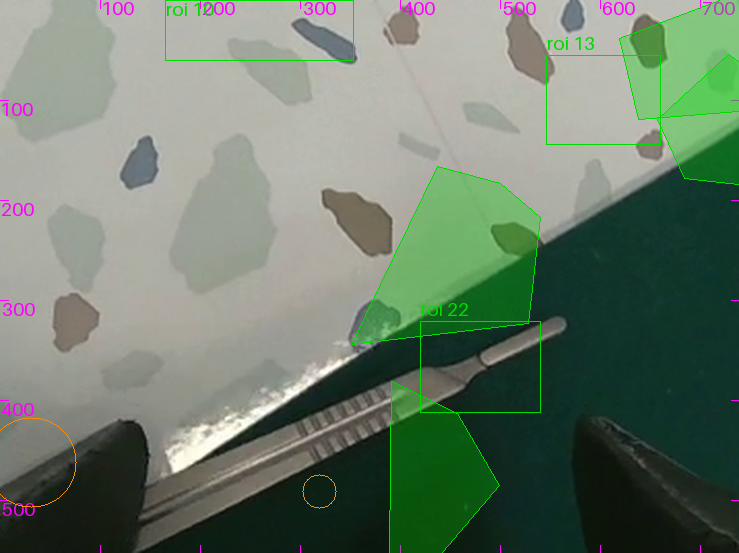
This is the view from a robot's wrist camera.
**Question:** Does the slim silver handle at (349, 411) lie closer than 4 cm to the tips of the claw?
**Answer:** yes

